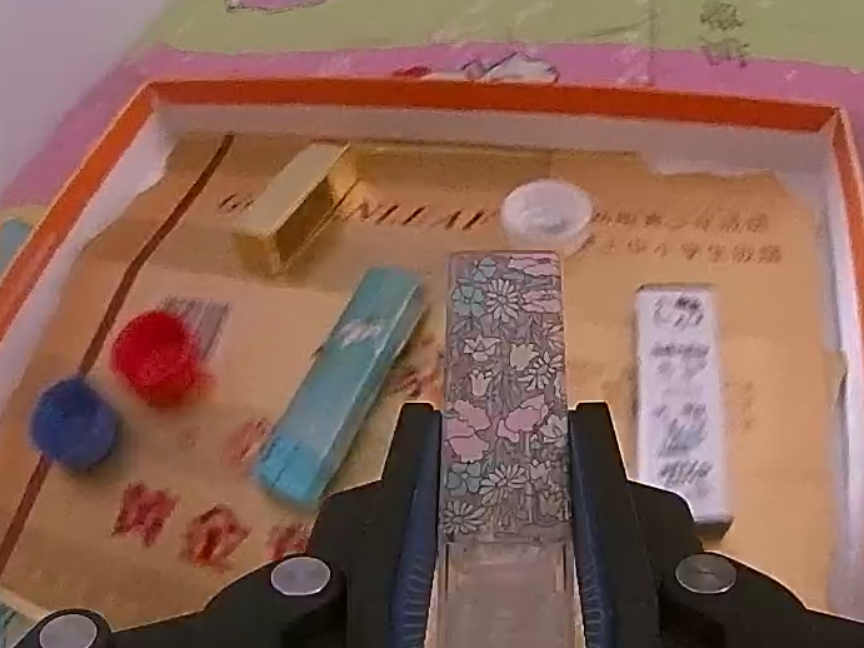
Of the two upright gridlines in a rule-of-thirds overlay, which one, right or left, is more distant from the gold box at 296,205? right
Compared with panning left, does panning the camera right carry less or more chance of the gold box at 296,205 blocking the middle of the view? less
